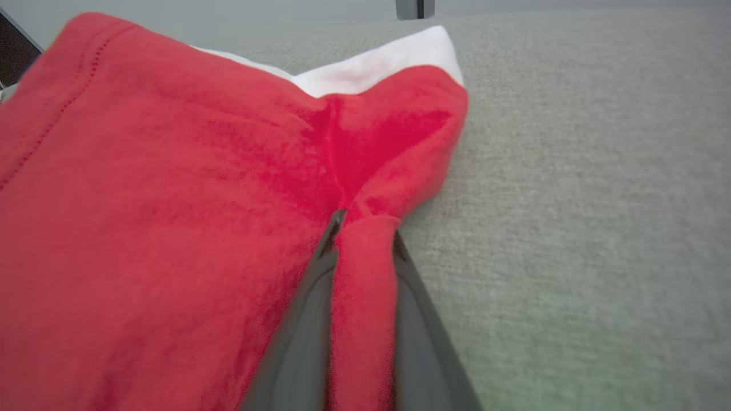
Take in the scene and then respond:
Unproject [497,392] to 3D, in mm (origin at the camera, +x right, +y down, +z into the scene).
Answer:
(34, 48, 68)

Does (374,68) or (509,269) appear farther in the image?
(374,68)

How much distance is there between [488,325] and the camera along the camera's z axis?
7.6 cm

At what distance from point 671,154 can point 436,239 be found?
9.6cm

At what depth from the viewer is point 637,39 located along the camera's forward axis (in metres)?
0.148

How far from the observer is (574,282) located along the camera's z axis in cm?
7.9

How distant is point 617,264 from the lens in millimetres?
79

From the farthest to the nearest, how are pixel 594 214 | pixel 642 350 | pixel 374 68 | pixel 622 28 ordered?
pixel 622 28 → pixel 374 68 → pixel 594 214 → pixel 642 350

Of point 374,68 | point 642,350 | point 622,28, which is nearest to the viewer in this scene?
point 642,350

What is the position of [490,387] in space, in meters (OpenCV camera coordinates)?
(0.032, 0.047, 0.069)

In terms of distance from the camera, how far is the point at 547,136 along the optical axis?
0.367ft

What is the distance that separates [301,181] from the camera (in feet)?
0.337

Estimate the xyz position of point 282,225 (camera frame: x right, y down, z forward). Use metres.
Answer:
(-0.026, 0.008, 0.093)

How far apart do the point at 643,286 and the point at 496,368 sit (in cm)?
4.9

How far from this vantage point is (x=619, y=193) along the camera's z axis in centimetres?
9.2

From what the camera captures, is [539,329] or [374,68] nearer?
[539,329]

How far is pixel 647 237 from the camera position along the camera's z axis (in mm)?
83

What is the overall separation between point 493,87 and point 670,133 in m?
0.072

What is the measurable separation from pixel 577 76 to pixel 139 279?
0.651ft

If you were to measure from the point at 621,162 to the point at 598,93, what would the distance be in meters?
0.044

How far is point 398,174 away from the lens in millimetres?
87

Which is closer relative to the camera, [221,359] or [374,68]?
[221,359]

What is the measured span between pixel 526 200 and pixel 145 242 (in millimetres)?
127
